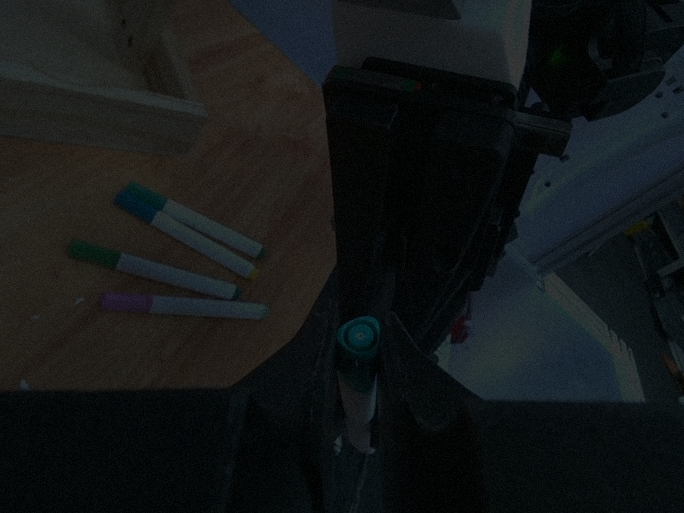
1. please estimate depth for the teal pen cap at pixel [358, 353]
4.7 inches
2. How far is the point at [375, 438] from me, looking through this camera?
6.5 inches
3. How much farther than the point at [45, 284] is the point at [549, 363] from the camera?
13.9 inches
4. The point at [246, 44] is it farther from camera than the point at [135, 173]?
yes
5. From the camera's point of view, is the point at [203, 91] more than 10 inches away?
yes
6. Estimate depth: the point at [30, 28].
15.5 inches
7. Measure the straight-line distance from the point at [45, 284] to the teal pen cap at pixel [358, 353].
10.1 inches
